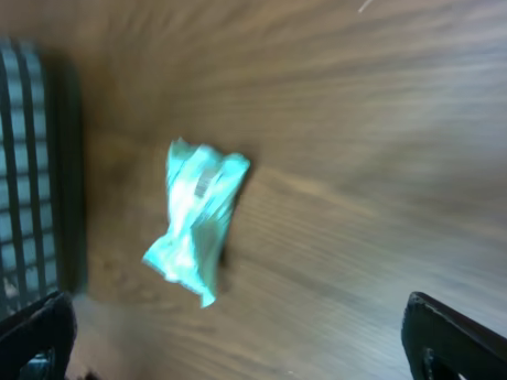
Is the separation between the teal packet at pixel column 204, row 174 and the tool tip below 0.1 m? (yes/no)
No.

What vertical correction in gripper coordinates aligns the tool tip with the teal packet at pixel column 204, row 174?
Down 0.040 m.

